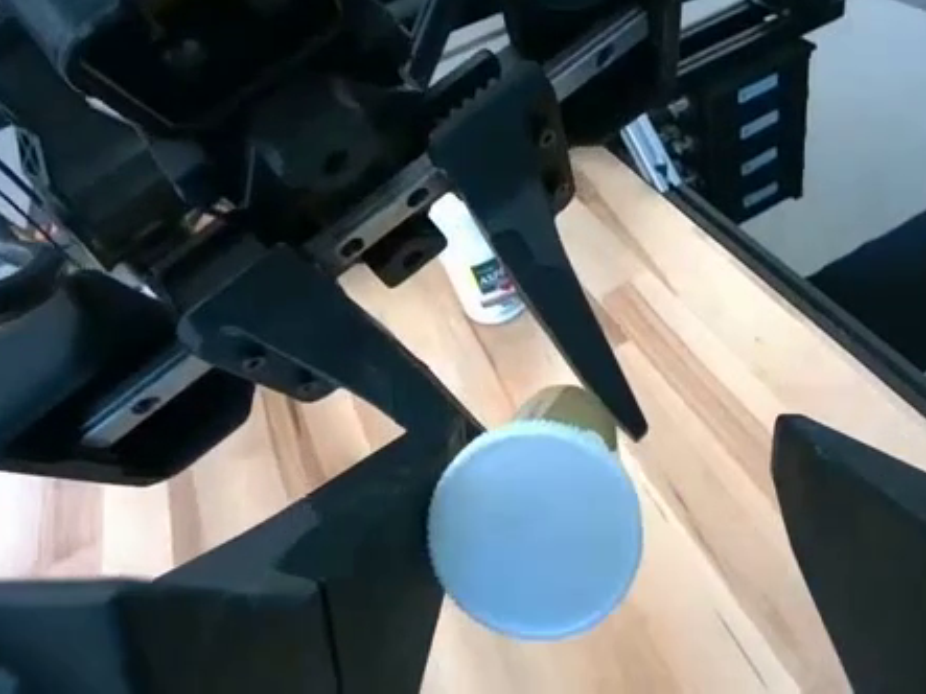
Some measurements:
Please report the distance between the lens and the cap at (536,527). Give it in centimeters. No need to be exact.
It's roughly 8 centimeters from the lens.
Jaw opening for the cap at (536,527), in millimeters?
Close to 26 millimeters.
